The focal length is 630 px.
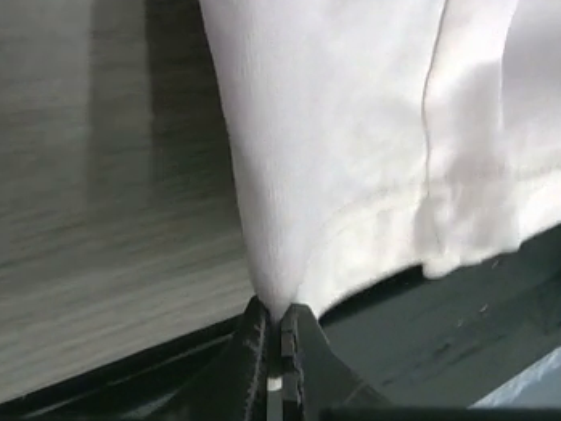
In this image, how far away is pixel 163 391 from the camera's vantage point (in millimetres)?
195

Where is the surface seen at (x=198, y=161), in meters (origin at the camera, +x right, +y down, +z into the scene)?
(-0.021, -0.013, 0.166)

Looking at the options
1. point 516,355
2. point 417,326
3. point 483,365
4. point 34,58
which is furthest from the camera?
point 516,355

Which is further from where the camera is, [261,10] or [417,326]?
[417,326]

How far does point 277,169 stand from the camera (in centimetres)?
15.3

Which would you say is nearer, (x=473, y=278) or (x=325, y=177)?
(x=325, y=177)

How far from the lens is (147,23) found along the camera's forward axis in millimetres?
142

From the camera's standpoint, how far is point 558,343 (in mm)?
404

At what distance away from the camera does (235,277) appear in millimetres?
193

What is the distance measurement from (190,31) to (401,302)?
0.152 m

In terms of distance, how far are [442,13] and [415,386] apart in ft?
0.605

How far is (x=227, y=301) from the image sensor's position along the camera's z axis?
0.643ft

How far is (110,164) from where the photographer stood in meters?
0.151

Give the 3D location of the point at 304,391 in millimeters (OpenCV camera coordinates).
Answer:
(3, 25, 88)

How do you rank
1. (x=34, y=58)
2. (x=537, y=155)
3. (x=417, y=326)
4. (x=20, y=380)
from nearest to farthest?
(x=34, y=58)
(x=20, y=380)
(x=537, y=155)
(x=417, y=326)

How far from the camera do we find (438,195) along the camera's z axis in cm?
21.0

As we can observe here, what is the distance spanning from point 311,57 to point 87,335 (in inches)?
3.69

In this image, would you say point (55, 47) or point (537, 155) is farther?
point (537, 155)

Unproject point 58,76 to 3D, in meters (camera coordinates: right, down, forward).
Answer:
(-0.047, -0.028, 0.135)

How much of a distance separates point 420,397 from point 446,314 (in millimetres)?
52

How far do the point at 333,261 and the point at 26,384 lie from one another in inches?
3.65

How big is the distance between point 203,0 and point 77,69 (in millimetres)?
31

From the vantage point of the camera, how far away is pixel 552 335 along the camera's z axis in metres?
0.391
